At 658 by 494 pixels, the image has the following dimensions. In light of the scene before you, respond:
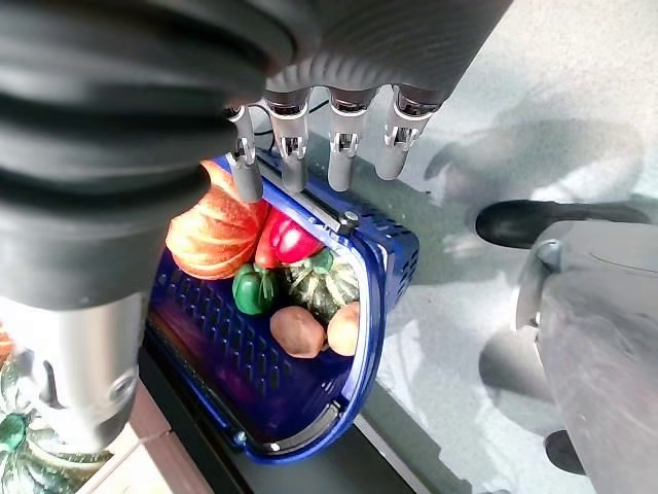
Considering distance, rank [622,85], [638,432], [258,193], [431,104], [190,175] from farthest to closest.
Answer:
[622,85], [258,193], [431,104], [638,432], [190,175]

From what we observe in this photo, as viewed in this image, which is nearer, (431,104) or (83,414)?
(83,414)

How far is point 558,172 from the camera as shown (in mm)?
481

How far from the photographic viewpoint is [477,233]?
0.535 meters

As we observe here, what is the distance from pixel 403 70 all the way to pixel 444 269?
1.800 ft

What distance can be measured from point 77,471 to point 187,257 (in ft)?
0.931

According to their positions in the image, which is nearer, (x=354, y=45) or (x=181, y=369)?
(x=354, y=45)

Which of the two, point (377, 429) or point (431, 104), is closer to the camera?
point (431, 104)

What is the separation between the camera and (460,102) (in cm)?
52.2

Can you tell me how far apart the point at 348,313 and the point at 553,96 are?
0.428 m

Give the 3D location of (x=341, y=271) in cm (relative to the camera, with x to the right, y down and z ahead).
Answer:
(4.3, 1.1, 49.1)

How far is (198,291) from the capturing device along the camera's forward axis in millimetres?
557

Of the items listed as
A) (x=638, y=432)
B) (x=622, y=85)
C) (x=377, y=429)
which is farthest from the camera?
(x=377, y=429)

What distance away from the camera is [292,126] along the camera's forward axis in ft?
0.463

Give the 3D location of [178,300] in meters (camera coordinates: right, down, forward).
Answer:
(-0.222, 0.058, 0.534)

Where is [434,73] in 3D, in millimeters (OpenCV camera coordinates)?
(33, -53, 90)

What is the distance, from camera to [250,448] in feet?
1.266

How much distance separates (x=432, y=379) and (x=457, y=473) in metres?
0.201

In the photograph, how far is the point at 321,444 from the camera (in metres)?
0.320

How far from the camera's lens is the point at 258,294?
0.520m

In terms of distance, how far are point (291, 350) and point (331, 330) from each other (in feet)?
0.234

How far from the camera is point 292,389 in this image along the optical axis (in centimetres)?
45.3

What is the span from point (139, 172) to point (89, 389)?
0.149 feet
